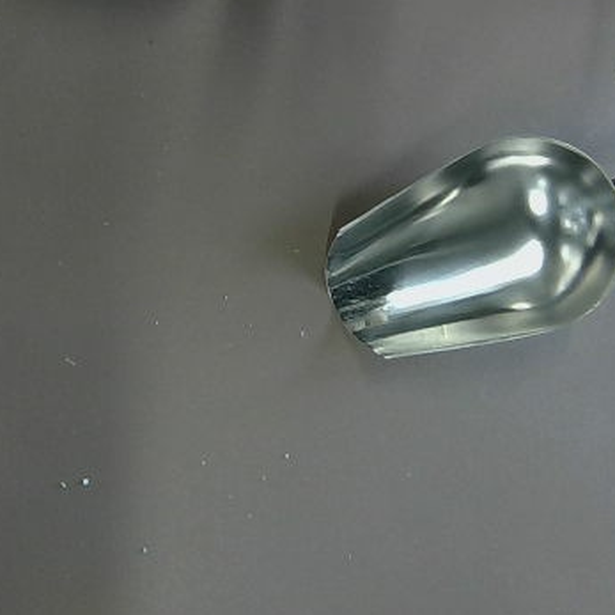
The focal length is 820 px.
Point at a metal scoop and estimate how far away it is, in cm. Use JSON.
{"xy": [502, 245], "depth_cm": 41.4}
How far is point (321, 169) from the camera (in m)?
0.43
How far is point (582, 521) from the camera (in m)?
0.44
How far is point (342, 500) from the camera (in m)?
0.42
